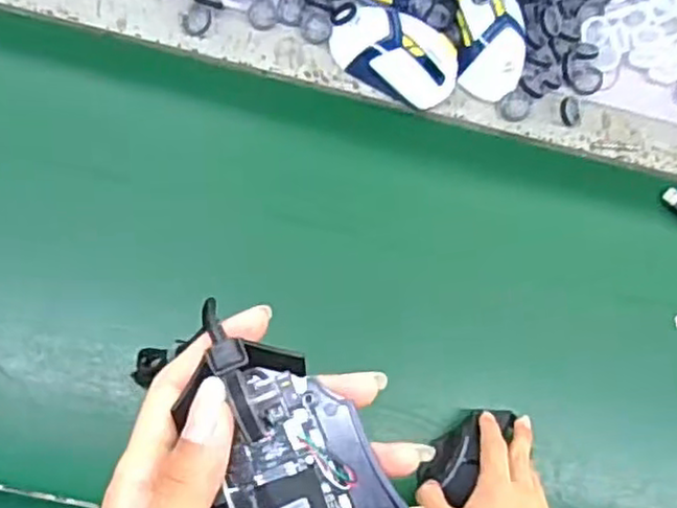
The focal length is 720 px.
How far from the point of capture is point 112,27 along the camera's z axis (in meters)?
0.642

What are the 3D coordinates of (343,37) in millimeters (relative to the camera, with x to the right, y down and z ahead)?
(-1, -189, 679)

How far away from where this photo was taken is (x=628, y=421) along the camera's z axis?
2.210ft

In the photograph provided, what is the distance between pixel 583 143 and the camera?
72.2 centimetres

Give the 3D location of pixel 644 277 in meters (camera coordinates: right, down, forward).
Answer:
(0.272, 0.027, 0.702)

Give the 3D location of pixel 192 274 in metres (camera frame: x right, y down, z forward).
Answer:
(-0.123, 0.018, 0.590)

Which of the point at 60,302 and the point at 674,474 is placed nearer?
the point at 60,302

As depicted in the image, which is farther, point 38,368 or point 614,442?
point 614,442

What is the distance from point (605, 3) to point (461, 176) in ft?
0.733

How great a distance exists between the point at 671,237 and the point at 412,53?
0.290 metres

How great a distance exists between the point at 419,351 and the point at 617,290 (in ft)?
0.639

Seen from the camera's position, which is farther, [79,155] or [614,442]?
[614,442]

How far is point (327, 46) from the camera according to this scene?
2.238 feet

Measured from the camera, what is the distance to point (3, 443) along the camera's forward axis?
53.3 centimetres

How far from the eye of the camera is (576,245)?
692 millimetres

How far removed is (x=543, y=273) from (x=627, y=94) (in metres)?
0.194

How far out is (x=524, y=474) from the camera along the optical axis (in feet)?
1.857

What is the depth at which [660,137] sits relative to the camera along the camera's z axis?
2.439 feet

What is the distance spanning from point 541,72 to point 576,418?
1.034 feet

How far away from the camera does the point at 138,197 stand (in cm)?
57.6

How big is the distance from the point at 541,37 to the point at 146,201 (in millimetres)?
394
